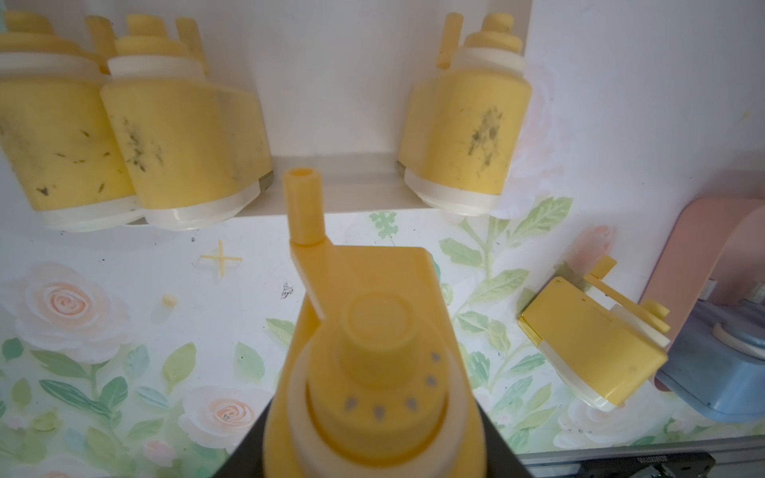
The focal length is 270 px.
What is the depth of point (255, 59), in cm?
18.0
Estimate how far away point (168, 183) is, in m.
0.120
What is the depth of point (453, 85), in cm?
12.6
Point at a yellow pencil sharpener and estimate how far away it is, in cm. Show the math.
Position in the image: (601, 345)
Opposite edges: (557, 372), (629, 300)
Size in pixels = sqrt((629 - 557)**2 + (372 - 300)**2) = 102 px
Real size ~ 7.7 cm
Depth = focal length * real size / size in pixels = 270 * 7.7 / 102 = 20.4 cm
